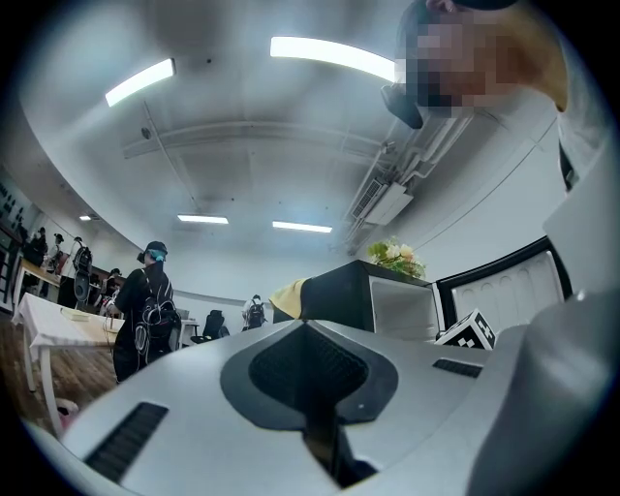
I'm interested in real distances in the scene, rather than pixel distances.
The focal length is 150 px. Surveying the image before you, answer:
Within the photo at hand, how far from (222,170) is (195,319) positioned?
12.261 feet

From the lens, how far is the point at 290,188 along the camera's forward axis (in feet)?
9.299

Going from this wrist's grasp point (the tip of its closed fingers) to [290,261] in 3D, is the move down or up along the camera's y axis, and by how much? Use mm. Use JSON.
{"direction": "down", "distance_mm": 338}

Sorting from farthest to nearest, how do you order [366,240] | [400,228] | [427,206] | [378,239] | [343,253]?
[343,253], [366,240], [378,239], [400,228], [427,206]

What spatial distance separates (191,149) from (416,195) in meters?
4.145

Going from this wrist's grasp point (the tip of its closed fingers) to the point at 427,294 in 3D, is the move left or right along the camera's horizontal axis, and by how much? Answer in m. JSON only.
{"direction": "right", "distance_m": 0.373}

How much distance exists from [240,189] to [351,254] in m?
3.618

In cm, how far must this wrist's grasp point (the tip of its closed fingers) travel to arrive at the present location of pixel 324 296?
14.6

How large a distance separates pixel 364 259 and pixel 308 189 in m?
2.450

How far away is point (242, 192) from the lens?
2.861 m

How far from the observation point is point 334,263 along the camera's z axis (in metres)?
4.375

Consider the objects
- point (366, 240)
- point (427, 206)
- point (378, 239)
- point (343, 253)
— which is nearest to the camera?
point (427, 206)

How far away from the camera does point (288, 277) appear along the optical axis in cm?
395.1

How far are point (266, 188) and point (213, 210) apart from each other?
5.447 feet

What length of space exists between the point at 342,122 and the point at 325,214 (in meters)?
2.073

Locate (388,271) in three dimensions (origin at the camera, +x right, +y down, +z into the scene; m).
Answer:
(0.148, 0.046, 0.251)

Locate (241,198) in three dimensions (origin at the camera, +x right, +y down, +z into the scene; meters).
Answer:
(-1.521, -1.107, 3.005)

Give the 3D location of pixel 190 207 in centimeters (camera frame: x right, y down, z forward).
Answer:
(-307.0, -102.3, 307.9)

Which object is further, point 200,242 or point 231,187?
point 200,242

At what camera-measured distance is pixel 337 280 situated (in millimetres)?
232

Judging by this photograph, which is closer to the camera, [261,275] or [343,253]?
[261,275]

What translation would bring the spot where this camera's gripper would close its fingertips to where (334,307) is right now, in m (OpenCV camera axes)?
(0.032, 0.043, 0.111)

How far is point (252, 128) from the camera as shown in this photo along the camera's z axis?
1.747 m

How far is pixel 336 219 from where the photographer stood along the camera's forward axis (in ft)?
12.088

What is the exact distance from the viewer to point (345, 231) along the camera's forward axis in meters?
3.936

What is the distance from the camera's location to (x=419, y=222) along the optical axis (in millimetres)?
2205

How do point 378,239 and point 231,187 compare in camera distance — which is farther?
point 378,239
